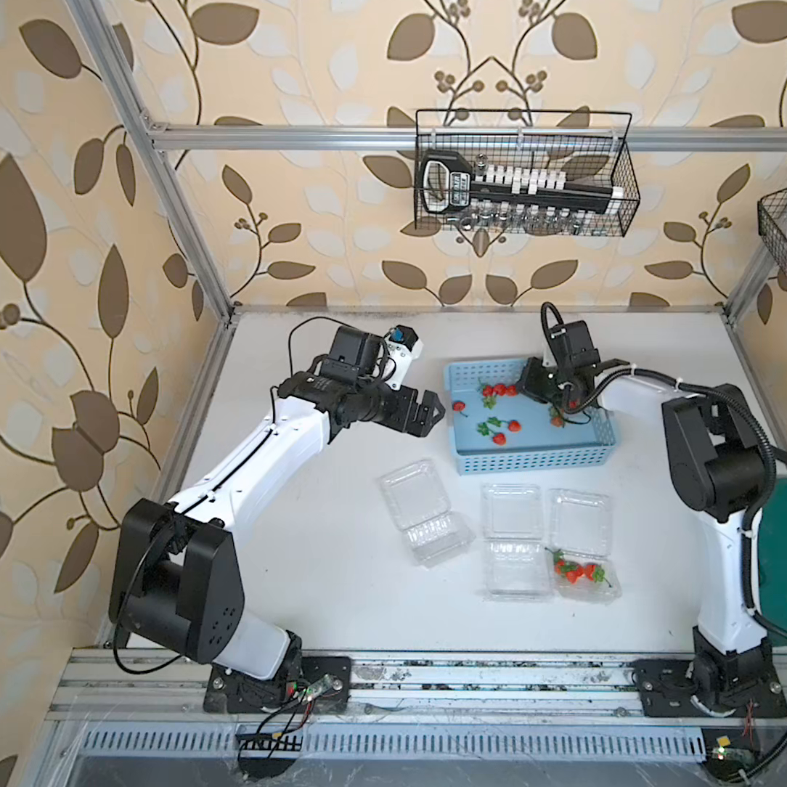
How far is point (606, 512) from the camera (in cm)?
92.1
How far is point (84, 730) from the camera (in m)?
0.725
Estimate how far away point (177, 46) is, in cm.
85.1
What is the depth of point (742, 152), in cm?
96.5
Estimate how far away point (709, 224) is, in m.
1.101
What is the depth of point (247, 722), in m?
0.742
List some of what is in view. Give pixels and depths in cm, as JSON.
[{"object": "black white tool set", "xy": [478, 195], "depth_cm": 87.4}]
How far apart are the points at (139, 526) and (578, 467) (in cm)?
72.2
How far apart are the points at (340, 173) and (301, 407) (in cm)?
59.2
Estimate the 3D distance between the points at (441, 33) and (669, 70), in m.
0.374
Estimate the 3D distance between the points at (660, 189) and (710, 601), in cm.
74.3
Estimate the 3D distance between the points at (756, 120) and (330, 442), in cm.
89.6
